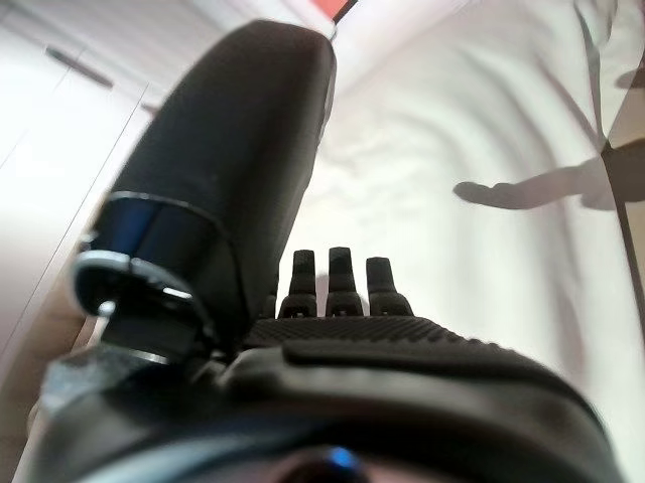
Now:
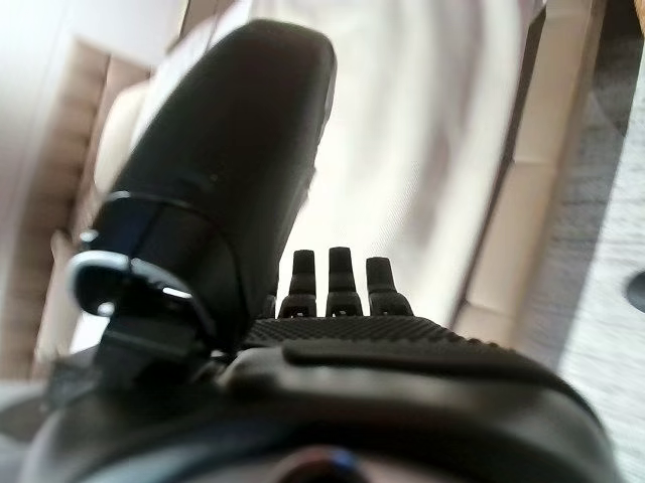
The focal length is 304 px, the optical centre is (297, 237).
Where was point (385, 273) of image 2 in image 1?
on the gripper
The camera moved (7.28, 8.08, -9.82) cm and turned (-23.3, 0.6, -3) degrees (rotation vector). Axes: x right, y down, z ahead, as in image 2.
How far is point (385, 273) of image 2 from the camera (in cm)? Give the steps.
Same point in image 1: it moves with the camera, so can't triangulate
Depth ~ 16.0 cm
